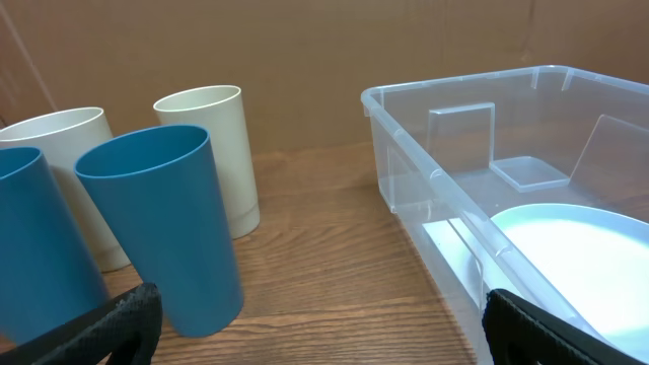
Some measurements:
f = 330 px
> From the jaws, how far left or right is the grey plate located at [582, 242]?
right by 24.3 cm
> How far ahead of the fingertips, along the gripper's axis, is the blue cup located at [145, 172]?
11.1 cm
> Compute the distance along the gripper's forward axis from the finger tips to the grey plate.
18.2 cm
> What's the horizontal offset of the blue cup located at [145, 172] from the tool tip in this view?
left by 10.9 cm
